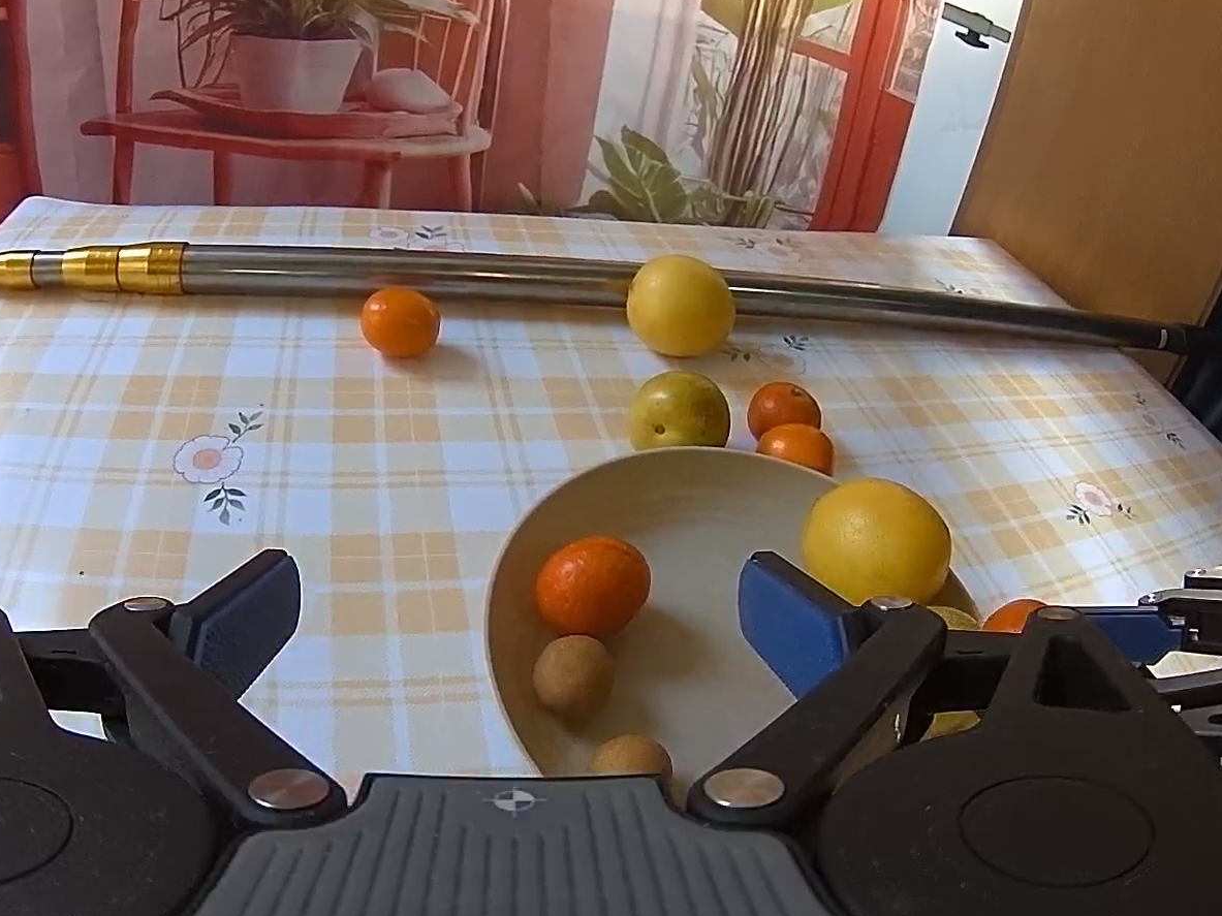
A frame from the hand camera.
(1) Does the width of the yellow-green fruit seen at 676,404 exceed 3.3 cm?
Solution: Yep
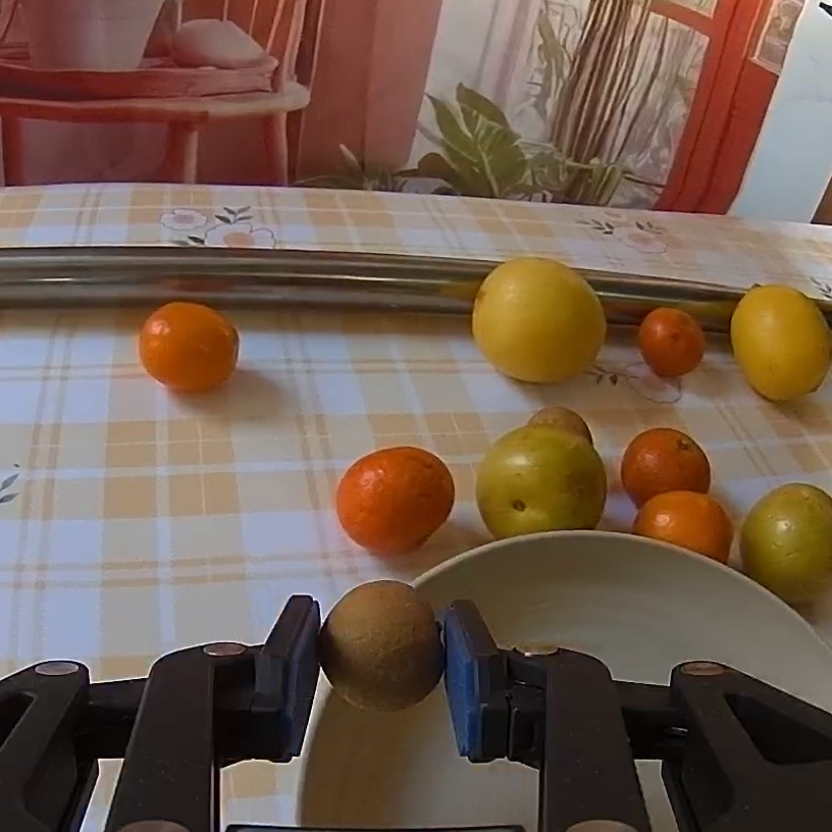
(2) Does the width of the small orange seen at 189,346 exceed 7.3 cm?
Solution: Nope
